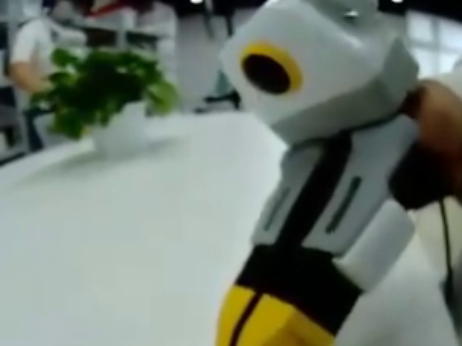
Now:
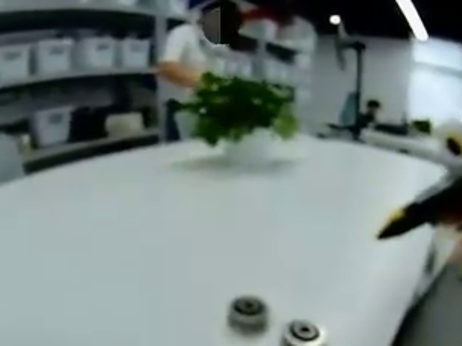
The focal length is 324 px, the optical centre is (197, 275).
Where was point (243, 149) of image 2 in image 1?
[114, 134]
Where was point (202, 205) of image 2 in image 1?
[70, 215]
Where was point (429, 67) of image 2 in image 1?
hidden
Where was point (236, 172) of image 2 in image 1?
[110, 163]
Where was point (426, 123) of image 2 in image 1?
hidden
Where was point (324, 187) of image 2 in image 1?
[226, 156]
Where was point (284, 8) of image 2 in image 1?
out of view
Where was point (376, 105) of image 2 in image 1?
hidden
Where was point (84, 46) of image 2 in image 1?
out of view
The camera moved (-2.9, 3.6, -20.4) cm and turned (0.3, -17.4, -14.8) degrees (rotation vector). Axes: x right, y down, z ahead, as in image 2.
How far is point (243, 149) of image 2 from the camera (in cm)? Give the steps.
Match in image 1: (114, 134)
Lens distortion: too large to triangulate
Depth ≈ 93.3 cm
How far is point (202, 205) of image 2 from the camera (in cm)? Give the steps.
Match in image 1: (70, 215)
Lens distortion: too large to triangulate
Depth ≈ 64.6 cm
